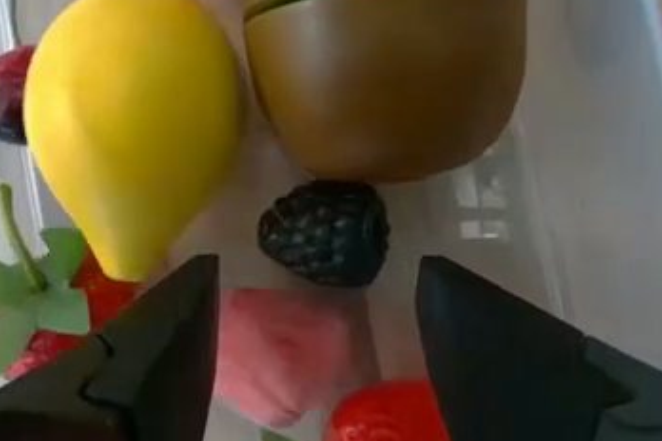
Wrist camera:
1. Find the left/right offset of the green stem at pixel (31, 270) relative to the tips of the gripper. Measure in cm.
6.9 centimetres left or so.
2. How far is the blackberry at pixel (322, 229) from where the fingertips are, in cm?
1.5 centimetres.
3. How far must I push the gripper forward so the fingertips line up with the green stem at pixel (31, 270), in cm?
Roughly 3.6 centimetres.
